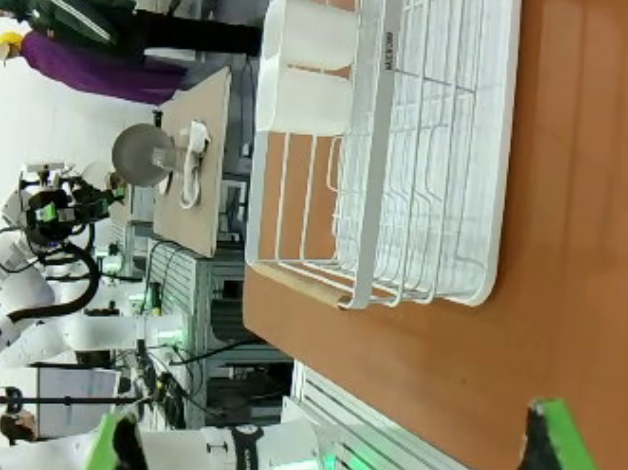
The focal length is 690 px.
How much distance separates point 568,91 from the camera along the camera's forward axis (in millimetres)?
533

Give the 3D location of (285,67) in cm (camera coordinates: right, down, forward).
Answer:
(-3.3, -18.8, 75.8)

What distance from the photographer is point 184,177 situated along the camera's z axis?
246.8 cm

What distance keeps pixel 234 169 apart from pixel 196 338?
1.813 feet

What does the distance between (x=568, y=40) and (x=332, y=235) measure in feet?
1.565

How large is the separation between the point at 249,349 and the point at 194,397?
0.250 m

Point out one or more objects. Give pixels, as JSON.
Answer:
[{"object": "rack", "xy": [401, 72]}]

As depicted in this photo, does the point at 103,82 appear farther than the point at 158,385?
Yes

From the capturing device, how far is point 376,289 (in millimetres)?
810

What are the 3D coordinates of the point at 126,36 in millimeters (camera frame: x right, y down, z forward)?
(-1212, -1274, 4221)

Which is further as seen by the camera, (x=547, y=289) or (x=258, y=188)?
(x=258, y=188)

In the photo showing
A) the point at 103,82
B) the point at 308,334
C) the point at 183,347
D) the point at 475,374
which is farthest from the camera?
the point at 103,82

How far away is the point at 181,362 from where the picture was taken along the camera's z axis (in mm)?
2133

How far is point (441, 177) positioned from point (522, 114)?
13.5cm

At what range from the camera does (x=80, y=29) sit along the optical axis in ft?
13.224

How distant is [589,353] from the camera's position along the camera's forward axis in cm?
48.9

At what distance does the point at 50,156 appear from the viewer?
17.415 feet

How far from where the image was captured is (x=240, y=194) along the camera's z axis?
2.225m
